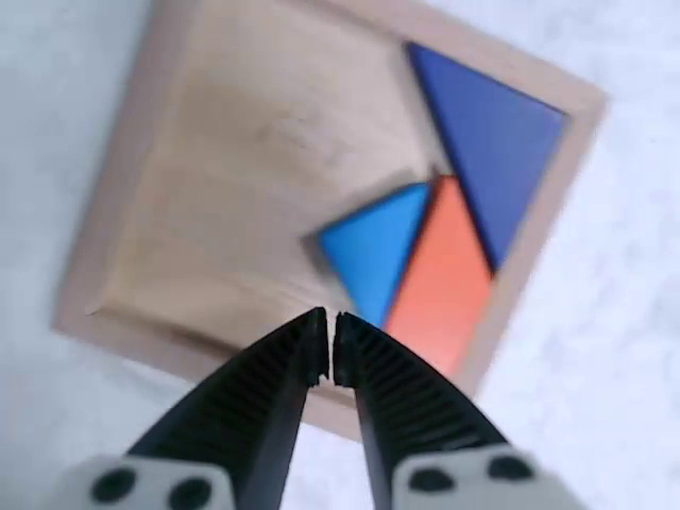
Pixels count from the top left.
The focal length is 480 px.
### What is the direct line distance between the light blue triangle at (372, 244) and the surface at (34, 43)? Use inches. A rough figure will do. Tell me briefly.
Somewhere around 4 in.

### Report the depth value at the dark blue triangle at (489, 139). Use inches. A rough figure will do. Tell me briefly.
5 in from the camera.

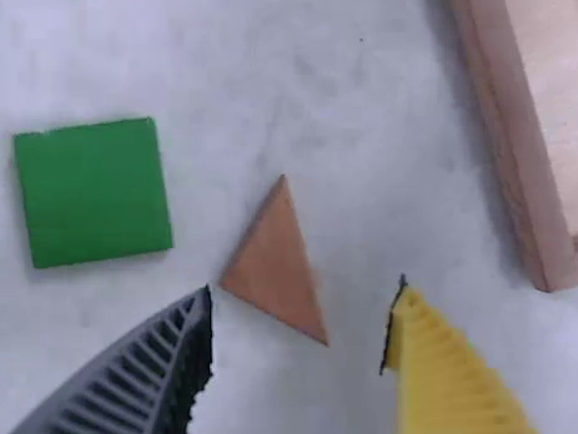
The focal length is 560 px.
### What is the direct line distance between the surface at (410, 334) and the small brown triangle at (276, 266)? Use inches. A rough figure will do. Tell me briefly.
Somewhere around 2 in.

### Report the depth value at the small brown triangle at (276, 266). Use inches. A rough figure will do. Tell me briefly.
6 in from the camera.

